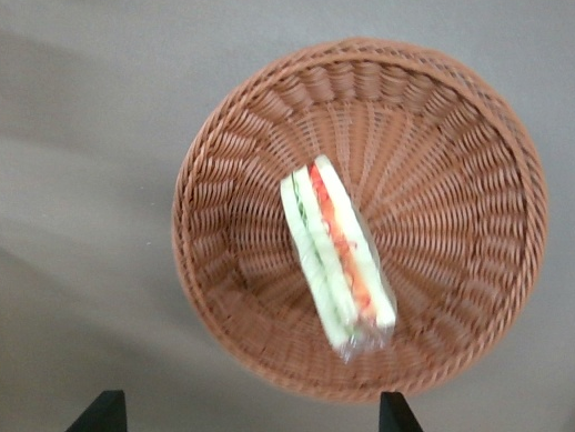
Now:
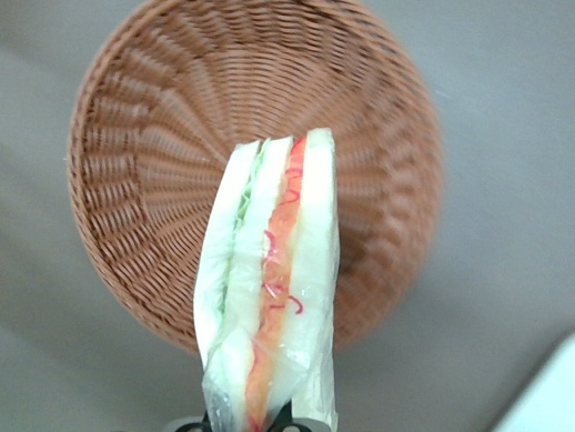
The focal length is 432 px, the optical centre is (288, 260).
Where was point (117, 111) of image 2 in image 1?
[210, 192]
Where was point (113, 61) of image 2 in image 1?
[209, 150]
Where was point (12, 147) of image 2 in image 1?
[90, 242]
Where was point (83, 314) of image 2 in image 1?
[192, 384]
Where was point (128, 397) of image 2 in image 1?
out of view
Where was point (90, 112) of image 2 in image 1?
[190, 201]
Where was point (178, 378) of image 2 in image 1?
[297, 420]
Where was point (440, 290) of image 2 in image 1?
[532, 288]
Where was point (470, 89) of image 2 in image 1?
[534, 108]
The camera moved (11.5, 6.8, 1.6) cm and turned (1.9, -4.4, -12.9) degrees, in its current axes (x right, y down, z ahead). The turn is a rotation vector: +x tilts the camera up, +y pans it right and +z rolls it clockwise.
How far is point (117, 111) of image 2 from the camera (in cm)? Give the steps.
In image 1: (210, 192)
Lens distortion: small
With the camera's turn undone = (210, 192) rotated by (-1.9, 4.4, 12.9) degrees = (259, 195)
Disparity in x = 259 - 117 = 142 px
Pixels from centre = 259 - 288 = -29 px
Depth = (focal length × move right - pixels from centre × move ahead) / disparity = (432 × 11.5 - (-29) × 1.6) / 142 = (4968 - (-46.4)) / 142 = 5014.4 / 142 = 35.3 cm
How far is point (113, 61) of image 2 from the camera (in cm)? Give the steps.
In image 1: (209, 150)
Lens distortion: small
With the camera's turn undone = (209, 150) rotated by (-1.9, 4.4, 12.9) degrees = (267, 155)
Disparity in x = 267 - 113 = 154 px
Pixels from centre = 267 - 288 = -21 px
Depth = (focal length × move right - pixels from centre × move ahead) / disparity = (432 × 11.5 - (-21) × 1.6) / 154 = (4968 - (-33.6)) / 154 = 5001.6 / 154 = 32.5 cm
